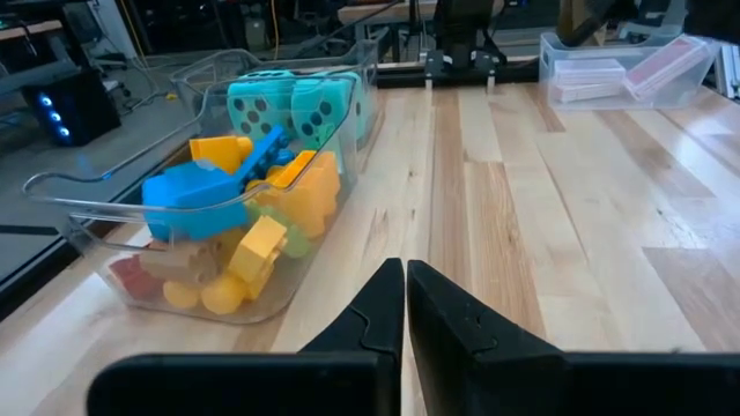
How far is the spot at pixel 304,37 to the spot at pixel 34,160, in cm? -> 320.2 centimetres
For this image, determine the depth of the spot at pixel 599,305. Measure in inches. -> 9.9 inches
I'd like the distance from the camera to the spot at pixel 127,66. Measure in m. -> 4.897 metres
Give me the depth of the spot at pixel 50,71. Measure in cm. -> 307.4 centimetres
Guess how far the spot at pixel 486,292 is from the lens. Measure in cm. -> 27.2 centimetres
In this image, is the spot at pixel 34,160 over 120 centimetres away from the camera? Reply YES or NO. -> YES
